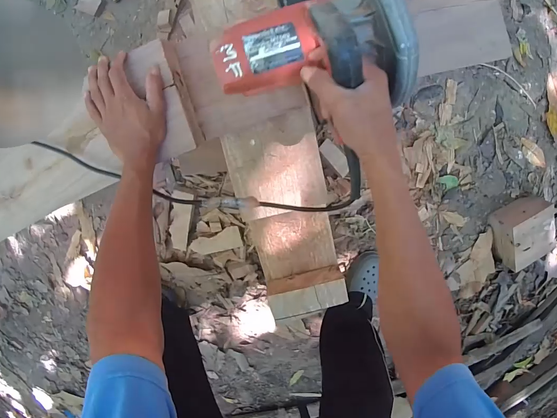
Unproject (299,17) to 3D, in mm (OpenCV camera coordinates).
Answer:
(19, -214, 317)

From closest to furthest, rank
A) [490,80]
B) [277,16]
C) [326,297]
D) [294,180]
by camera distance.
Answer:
[277,16], [294,180], [326,297], [490,80]

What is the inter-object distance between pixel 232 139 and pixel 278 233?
9.42 inches

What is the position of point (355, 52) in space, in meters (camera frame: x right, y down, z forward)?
(0.067, -0.140, 0.259)

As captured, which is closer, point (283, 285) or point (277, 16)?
point (277, 16)

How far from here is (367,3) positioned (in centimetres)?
29.5

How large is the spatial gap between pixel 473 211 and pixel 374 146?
79.8cm

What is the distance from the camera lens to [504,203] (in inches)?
34.45

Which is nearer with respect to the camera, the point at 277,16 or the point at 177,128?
the point at 277,16

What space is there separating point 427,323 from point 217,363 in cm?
96.0

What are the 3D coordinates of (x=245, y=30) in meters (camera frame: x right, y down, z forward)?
(-0.042, -0.204, 0.331)

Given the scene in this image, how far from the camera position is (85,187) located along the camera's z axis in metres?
0.447

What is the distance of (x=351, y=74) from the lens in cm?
27.2

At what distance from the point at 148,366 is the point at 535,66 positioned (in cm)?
122.4

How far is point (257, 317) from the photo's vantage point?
1008 millimetres

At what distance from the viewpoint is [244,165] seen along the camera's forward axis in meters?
0.592

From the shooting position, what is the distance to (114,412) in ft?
0.598

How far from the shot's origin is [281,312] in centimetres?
69.5

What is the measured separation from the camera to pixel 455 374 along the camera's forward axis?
0.808 feet

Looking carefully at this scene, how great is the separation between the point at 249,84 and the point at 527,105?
0.957 meters

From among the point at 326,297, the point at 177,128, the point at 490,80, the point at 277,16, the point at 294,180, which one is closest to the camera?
the point at 277,16

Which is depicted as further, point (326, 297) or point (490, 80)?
point (490, 80)

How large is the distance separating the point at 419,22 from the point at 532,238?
2.580 ft
